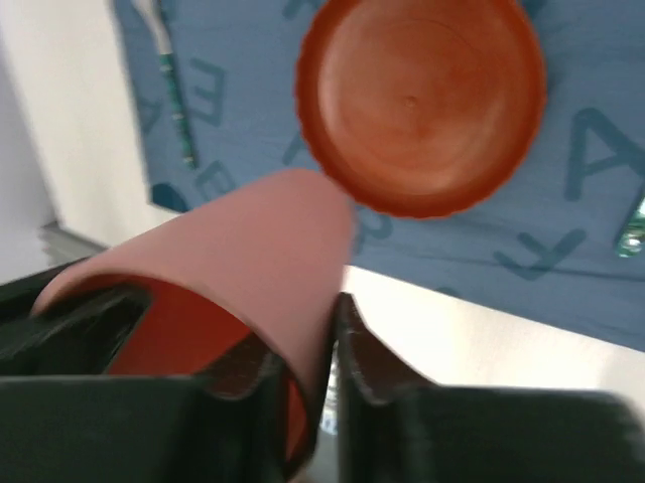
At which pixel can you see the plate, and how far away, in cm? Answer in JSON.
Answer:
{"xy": [418, 101], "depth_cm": 28.4}

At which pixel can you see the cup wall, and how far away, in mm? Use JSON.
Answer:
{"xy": [242, 263], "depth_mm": 107}

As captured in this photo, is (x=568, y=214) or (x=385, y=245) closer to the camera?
(x=568, y=214)

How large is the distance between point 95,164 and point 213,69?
10.63 inches

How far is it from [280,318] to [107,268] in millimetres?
46

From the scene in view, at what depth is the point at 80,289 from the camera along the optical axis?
0.113 meters

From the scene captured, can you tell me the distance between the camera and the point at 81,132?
20.24 inches

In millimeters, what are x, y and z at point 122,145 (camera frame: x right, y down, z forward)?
(-245, -122, 481)

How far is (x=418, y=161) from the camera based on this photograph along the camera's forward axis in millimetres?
305

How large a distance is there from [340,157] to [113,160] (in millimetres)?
334

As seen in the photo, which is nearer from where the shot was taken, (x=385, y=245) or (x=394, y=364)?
(x=394, y=364)

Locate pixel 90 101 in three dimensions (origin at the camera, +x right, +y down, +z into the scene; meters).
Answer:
(-0.282, -0.175, 0.474)

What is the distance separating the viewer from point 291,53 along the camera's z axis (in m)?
0.319

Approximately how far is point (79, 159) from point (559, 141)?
575 millimetres

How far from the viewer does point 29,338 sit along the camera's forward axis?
10.0 cm

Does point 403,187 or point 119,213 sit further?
point 119,213

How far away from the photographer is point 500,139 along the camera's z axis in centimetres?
26.8

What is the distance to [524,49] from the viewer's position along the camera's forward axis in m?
0.232

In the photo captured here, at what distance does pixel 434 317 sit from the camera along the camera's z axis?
369mm
